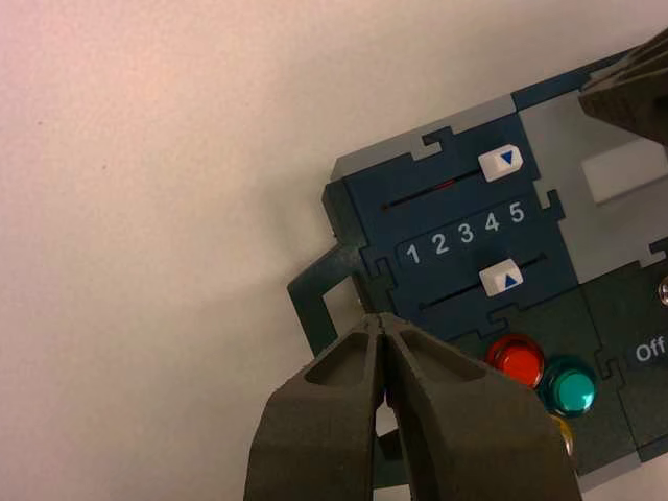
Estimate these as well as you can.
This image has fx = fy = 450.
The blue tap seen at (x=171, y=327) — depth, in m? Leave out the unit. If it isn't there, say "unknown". unknown
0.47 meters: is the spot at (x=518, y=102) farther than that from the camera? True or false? False.
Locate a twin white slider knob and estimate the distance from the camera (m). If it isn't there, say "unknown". (x=501, y=280), 0.221 meters
